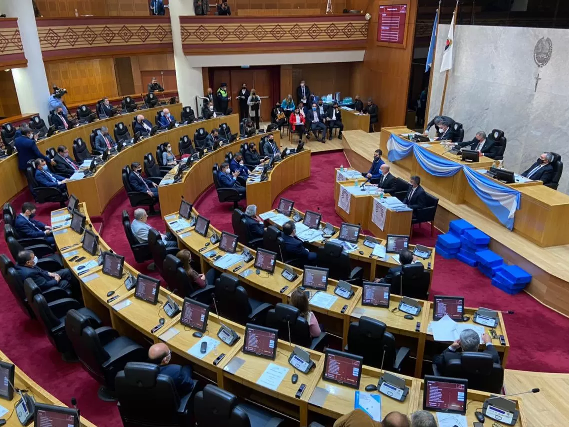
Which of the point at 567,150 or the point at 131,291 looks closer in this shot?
the point at 131,291

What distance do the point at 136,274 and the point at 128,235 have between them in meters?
1.61

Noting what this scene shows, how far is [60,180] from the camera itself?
9.76 m

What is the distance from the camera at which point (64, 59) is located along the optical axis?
1518 cm

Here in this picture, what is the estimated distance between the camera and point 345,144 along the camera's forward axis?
15244mm

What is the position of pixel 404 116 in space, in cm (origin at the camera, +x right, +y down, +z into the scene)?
(416, -337, 1610)

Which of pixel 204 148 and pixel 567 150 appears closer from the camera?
pixel 567 150

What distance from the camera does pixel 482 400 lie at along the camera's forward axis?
4156 millimetres

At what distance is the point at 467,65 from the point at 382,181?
566 cm

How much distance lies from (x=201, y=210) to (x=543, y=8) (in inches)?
359

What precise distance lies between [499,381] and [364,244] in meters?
3.21

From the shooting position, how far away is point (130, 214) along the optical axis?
10.4 meters

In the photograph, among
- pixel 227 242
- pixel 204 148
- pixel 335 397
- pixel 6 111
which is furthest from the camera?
pixel 6 111

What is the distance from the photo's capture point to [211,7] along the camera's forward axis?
62.3ft

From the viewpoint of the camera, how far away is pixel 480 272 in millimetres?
8138

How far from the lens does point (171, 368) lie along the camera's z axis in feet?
14.4

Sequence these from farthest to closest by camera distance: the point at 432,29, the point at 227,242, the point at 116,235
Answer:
1. the point at 432,29
2. the point at 116,235
3. the point at 227,242

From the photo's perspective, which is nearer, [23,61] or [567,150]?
[567,150]

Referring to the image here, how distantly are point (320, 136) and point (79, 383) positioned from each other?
13.3 meters

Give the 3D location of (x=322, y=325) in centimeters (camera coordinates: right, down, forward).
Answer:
(49, 145, 597)

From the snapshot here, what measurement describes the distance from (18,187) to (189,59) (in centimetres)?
896

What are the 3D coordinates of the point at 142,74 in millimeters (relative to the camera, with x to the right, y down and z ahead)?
(-6426, -6290, 20740)

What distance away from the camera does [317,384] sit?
4.29 metres
